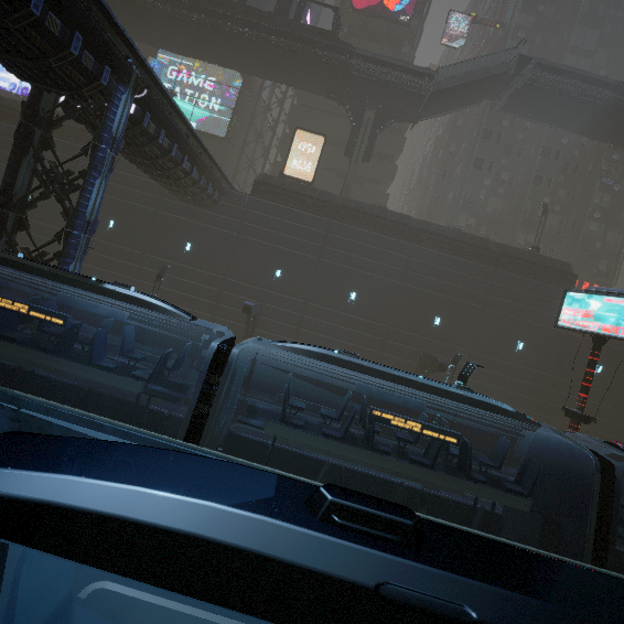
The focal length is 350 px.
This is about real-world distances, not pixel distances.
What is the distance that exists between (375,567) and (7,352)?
872 centimetres

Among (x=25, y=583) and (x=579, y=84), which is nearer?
(x=25, y=583)

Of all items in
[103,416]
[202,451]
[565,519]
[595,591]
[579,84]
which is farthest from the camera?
[579,84]

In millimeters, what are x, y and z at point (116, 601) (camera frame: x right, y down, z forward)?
(-1463, 2155, 2753)

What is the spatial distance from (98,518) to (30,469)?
15.5 inches

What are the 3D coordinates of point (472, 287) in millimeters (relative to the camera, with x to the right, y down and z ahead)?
(11201, -1787, 24530)

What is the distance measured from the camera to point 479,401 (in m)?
8.06

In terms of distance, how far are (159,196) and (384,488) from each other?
77.3 ft

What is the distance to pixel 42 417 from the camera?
25.3ft

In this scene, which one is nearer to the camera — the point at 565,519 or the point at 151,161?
the point at 565,519

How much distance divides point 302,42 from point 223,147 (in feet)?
43.9

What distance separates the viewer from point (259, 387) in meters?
22.3

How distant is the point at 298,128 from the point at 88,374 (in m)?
24.1

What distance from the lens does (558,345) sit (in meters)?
24.8

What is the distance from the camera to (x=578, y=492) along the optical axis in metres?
7.62

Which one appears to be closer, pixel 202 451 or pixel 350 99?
pixel 202 451

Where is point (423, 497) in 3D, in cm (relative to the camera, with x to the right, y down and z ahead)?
(279, 461, 903)

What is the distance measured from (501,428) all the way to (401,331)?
970cm

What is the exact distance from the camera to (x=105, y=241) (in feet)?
81.0

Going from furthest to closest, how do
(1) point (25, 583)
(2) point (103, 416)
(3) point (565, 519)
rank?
1. (2) point (103, 416)
2. (3) point (565, 519)
3. (1) point (25, 583)

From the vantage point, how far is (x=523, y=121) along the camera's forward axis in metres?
35.2

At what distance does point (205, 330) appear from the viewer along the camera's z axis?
81.9ft

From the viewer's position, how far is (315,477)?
9674 millimetres
